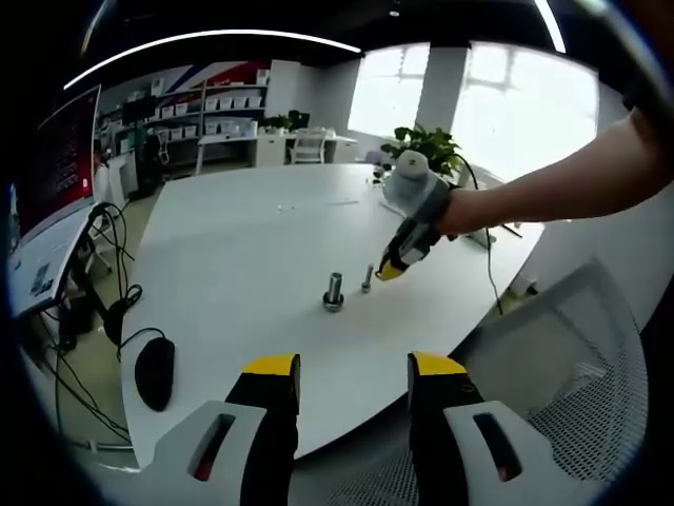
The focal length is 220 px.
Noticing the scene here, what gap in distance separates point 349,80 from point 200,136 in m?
3.80

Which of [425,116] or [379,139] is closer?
[425,116]

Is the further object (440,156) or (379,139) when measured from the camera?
(379,139)

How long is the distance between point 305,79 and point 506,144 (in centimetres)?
541.6

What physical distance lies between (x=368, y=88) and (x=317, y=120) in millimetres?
2071

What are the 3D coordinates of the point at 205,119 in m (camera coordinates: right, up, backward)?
(-3.306, 3.149, -3.675)

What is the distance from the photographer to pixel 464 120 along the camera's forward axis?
8.395ft

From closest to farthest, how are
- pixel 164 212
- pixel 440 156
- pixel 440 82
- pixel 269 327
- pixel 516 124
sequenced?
pixel 269 327, pixel 164 212, pixel 440 156, pixel 516 124, pixel 440 82

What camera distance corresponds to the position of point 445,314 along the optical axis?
16.09 inches

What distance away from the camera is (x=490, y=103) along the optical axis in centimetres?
212.7

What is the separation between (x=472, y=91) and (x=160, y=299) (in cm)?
388.4

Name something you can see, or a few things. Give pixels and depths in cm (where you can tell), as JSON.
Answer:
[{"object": "thick stud", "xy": [335, 291], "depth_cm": 36.0}, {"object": "potted plant", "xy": [427, 148], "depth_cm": 100.0}, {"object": "thin stud", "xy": [367, 281], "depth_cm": 43.0}, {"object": "mesh chair", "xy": [574, 357]}, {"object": "black mouse", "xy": [154, 372]}]

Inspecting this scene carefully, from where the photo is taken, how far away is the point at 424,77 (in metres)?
2.78

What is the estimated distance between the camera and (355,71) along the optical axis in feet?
13.22

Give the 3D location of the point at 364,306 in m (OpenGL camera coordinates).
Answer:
(0.031, -0.093, -0.399)

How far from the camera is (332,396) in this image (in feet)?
0.82

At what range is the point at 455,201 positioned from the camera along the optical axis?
262 millimetres

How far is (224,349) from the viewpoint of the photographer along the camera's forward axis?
269 millimetres
